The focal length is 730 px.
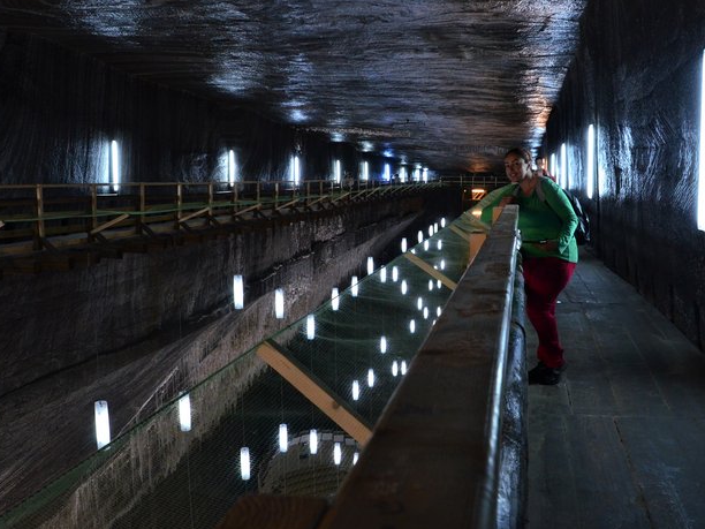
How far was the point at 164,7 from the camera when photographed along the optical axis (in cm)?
1192

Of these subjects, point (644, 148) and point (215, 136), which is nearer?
point (644, 148)

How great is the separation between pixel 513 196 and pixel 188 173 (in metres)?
18.5

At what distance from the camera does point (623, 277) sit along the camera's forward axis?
9.36 meters

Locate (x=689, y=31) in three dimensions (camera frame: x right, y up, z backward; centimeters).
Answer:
(249, 172, -531)

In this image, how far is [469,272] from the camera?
262 centimetres

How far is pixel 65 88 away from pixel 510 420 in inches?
615

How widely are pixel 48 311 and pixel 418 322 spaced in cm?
749

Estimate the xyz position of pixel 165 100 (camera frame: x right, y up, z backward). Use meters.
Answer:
(-5.17, 4.53, -20.68)

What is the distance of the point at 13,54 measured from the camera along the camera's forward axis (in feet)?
45.6

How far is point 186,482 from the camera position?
9.04ft

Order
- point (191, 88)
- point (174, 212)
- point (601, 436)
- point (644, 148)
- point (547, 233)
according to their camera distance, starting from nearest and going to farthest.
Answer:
1. point (601, 436)
2. point (547, 233)
3. point (644, 148)
4. point (174, 212)
5. point (191, 88)

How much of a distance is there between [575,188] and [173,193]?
11688 mm

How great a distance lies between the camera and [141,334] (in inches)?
469

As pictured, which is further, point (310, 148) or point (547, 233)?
point (310, 148)

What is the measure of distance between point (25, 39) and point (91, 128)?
2.86 metres

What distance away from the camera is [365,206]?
28.4 meters

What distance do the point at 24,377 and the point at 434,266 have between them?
6769 mm

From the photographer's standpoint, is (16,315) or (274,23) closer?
(16,315)

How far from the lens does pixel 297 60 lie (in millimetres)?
16261

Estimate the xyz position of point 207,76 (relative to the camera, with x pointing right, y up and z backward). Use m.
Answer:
(-3.66, 4.77, -18.90)

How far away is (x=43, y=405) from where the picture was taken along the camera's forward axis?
970 cm

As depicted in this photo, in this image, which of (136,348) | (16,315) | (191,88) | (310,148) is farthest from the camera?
(310,148)
